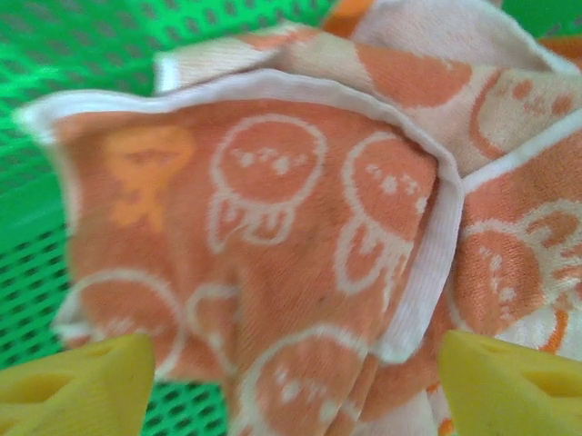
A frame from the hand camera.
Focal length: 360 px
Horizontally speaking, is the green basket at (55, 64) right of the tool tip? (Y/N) N
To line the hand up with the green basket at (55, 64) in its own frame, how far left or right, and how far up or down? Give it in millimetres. left: 79 millimetres; up: 66 millimetres
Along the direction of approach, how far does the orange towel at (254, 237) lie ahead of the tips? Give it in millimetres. 48 millimetres
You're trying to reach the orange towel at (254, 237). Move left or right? left
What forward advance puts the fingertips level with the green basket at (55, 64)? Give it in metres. 0.056 metres
